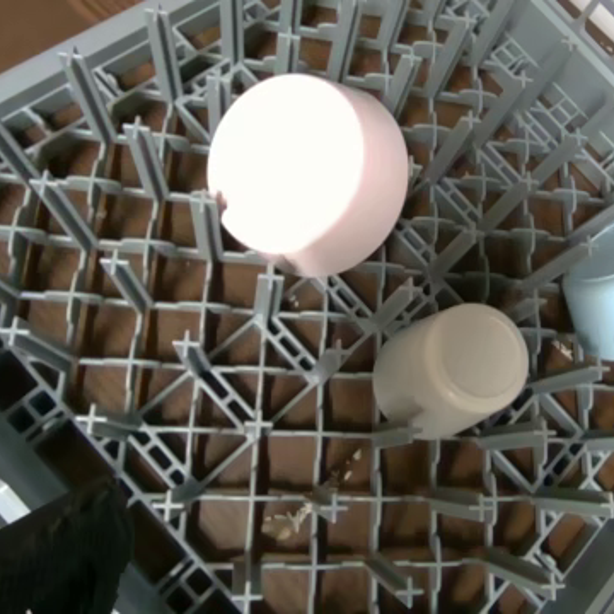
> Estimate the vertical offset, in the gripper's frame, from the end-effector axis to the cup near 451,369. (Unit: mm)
Down by 76 mm
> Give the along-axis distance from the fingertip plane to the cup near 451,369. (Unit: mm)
162 mm
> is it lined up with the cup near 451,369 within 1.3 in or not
No
